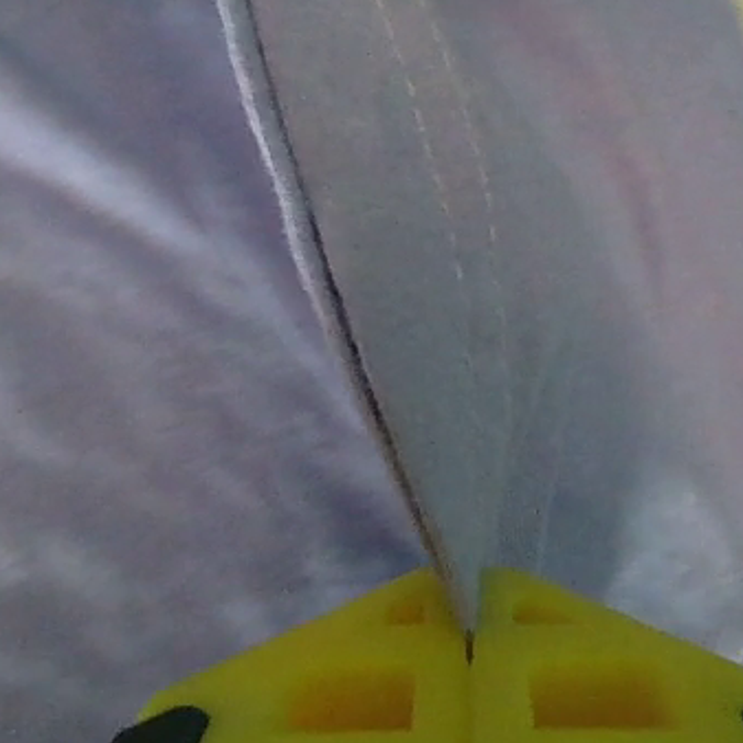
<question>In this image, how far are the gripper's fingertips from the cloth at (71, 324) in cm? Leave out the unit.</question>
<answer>9.5</answer>
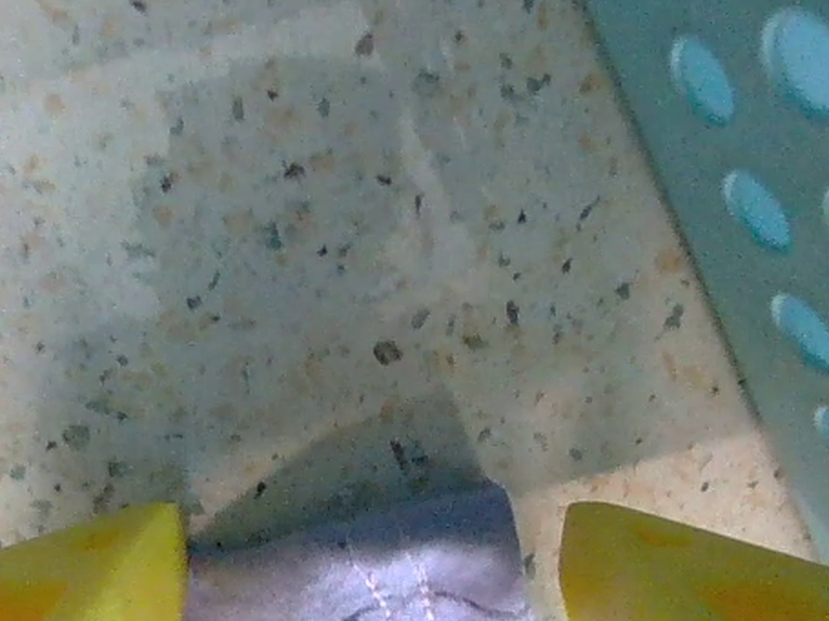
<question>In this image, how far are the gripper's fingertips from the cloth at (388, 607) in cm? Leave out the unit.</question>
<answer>0.9</answer>
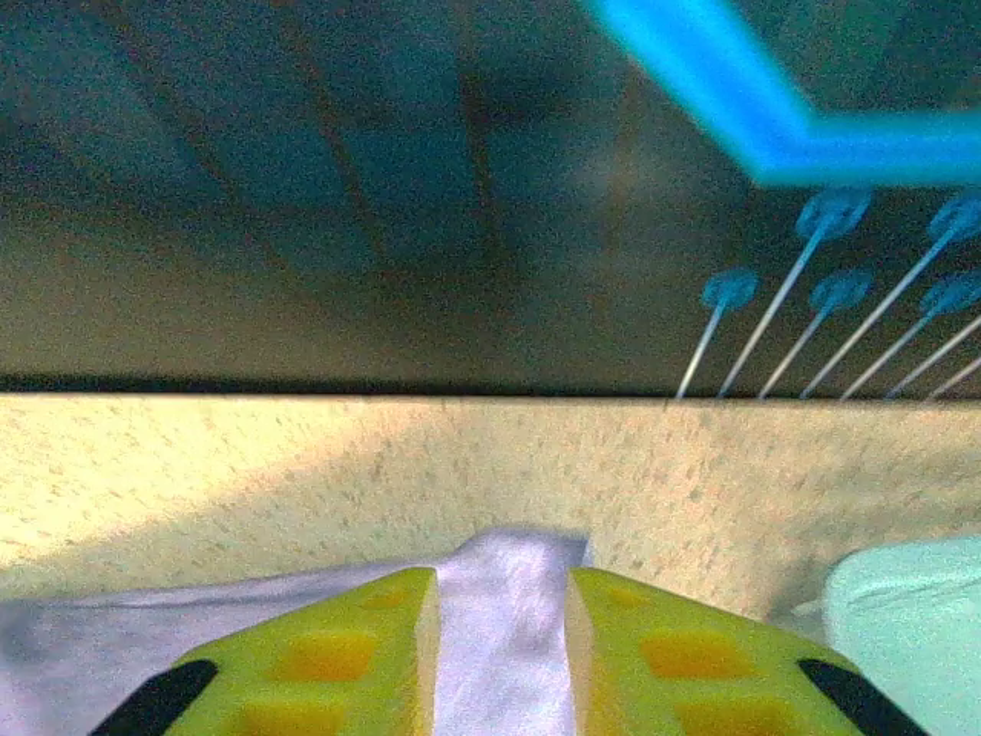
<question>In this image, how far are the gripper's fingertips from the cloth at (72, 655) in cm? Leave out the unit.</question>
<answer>25.1</answer>
